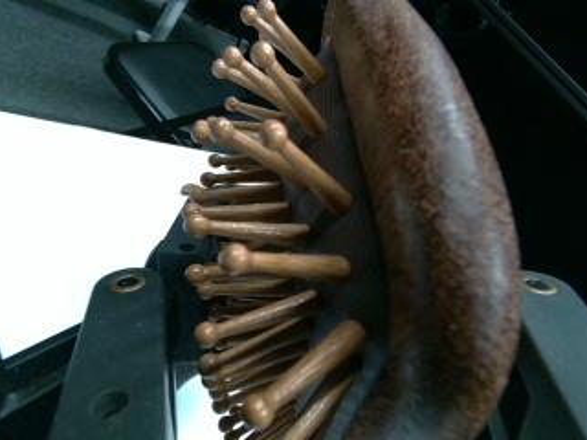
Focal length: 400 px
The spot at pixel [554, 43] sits one hundred two centimetres from the camera.
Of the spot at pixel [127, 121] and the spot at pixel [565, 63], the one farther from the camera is the spot at pixel [127, 121].
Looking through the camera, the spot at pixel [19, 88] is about one hundred seventeen centimetres away.
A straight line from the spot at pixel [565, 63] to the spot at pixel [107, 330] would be one hundred twenty-five centimetres long.
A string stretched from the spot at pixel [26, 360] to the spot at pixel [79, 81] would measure one hundred fifty-five centimetres.
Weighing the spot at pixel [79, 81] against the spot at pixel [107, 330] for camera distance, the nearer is the spot at pixel [107, 330].
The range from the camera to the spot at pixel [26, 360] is seven centimetres.
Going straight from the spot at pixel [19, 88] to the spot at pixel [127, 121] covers thirty-three centimetres.
